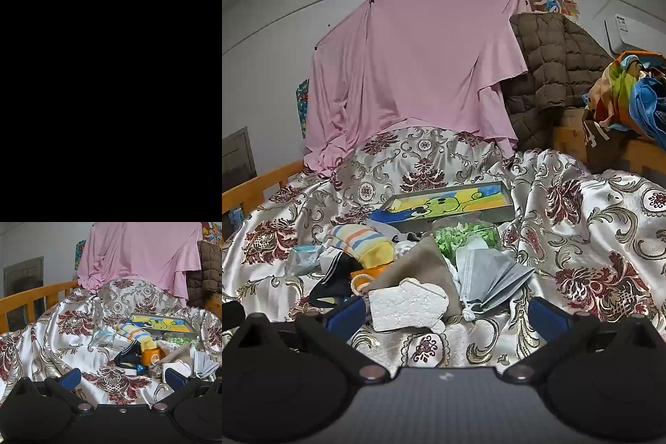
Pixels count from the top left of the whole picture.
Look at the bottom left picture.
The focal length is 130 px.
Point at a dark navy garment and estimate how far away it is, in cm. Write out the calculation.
Location: (128, 356)
Opposite edges: (123, 349), (138, 364)
Span in the image = sqrt((138 - 123)**2 + (364 - 349)**2) = 21 px
True span ~ 6.2 cm
Distance from the camera = focal length * true span / span in the image = 130 * 6.2 / 21 = 38.4 cm
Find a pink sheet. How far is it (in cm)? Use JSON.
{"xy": [139, 253], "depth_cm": 112.9}
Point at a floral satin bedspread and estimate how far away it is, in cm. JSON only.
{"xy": [66, 350], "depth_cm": 34.7}
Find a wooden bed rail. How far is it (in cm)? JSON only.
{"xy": [26, 300], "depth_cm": 42.9}
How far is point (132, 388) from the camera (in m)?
0.280
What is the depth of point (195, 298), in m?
0.931
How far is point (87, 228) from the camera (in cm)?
105.8
